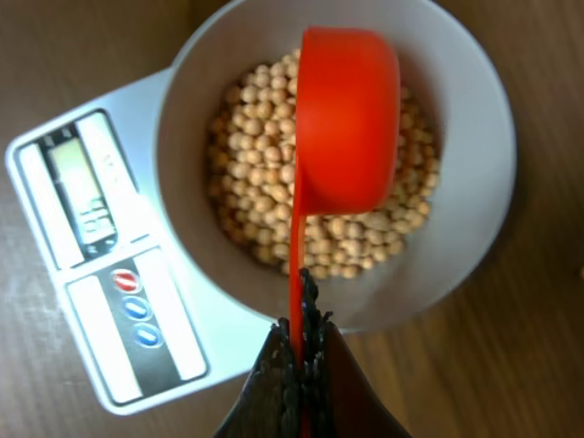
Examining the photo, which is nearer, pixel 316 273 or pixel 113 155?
pixel 316 273

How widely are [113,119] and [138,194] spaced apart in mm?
38

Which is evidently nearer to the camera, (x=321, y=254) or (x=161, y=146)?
(x=161, y=146)

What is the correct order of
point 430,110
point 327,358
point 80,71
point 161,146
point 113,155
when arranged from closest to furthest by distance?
point 327,358 → point 161,146 → point 430,110 → point 113,155 → point 80,71

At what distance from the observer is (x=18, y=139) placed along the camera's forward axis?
0.20 metres

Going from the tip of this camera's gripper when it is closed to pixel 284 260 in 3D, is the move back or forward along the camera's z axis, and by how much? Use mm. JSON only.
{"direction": "forward", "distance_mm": 68}

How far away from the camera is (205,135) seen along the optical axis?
0.504 feet

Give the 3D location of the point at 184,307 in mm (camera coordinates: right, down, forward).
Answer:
(-52, 43, 191)

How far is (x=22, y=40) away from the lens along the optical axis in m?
0.21

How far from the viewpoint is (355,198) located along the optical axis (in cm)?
12.2

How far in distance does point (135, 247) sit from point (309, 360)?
139mm

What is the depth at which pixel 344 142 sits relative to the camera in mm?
111

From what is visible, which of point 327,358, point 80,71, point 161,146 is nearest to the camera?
point 327,358

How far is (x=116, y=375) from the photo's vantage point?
0.20 metres

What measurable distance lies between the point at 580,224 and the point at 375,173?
6.36 inches

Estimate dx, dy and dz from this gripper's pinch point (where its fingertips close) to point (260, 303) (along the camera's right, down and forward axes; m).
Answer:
(-0.010, -0.005, 0.040)

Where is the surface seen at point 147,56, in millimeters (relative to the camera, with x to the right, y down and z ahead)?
(-79, -89, 214)

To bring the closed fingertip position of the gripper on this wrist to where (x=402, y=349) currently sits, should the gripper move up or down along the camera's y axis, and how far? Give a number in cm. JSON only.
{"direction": "down", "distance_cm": 3.6}

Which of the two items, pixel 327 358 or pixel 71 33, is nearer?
pixel 327 358

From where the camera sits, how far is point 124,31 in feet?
0.70

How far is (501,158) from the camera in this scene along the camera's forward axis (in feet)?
0.43

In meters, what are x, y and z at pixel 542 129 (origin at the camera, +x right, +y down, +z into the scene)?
(0.135, -0.048, 0.212)

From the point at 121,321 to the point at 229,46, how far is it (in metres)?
0.14

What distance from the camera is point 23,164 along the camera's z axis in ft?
0.65

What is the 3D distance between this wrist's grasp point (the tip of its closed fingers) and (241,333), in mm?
99

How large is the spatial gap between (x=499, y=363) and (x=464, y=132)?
0.14m

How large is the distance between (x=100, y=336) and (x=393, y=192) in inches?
6.21
